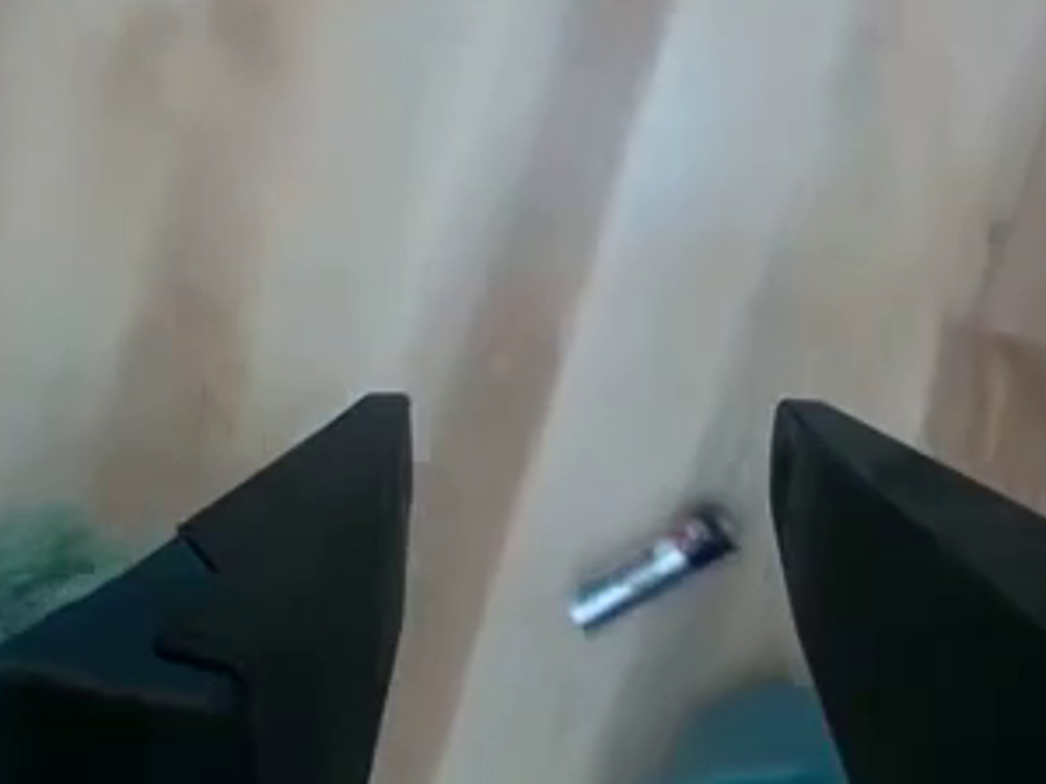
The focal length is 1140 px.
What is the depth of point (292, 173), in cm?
33.0
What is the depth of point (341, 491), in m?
0.083
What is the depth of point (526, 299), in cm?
31.7
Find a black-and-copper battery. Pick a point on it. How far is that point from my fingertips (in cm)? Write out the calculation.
Where the fingertips would meet: at (602, 462), depth ≈ 11.0 cm
Black-and-copper battery: at (690, 544), depth ≈ 30.8 cm
Ahead = object depth - fingertip depth = 30.8 - 11.0 = 19.8 cm
Right of the fingertips ≈ 4.3 cm
Down from the fingertips ≈ 5.7 cm
Straight-line distance = √(ahead² + right² + down²) = √(19.8² + 4.3² + 5.7²) = 21.0 cm
